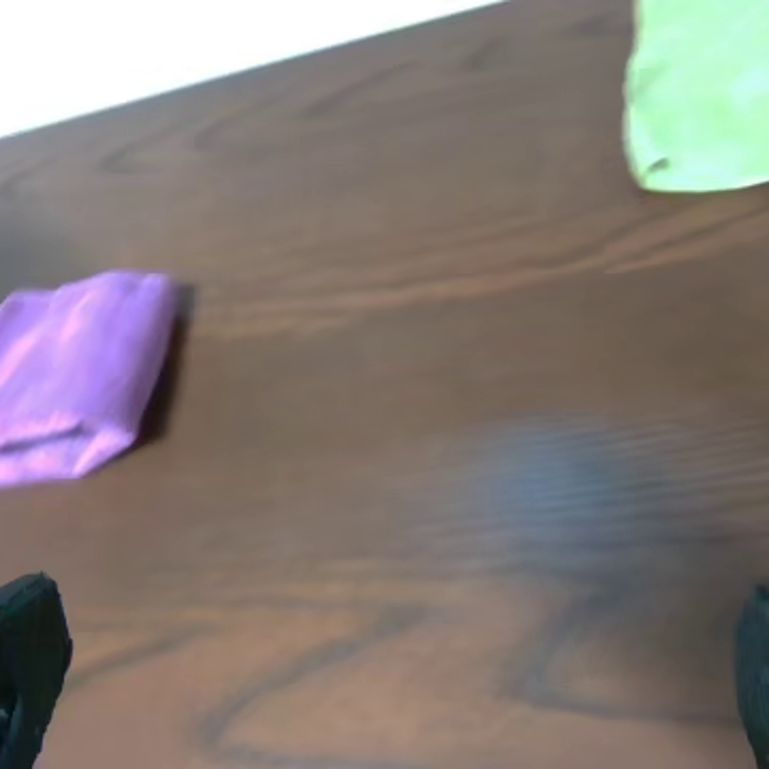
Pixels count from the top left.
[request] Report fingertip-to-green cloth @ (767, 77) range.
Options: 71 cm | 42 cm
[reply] 42 cm
